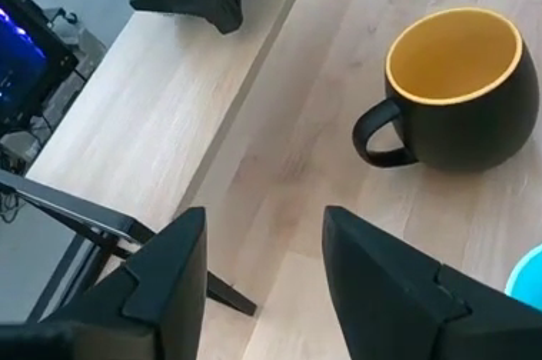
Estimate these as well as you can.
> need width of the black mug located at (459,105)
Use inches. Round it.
Something like 4 in.
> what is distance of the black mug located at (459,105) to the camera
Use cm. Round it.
Close to 30 cm.
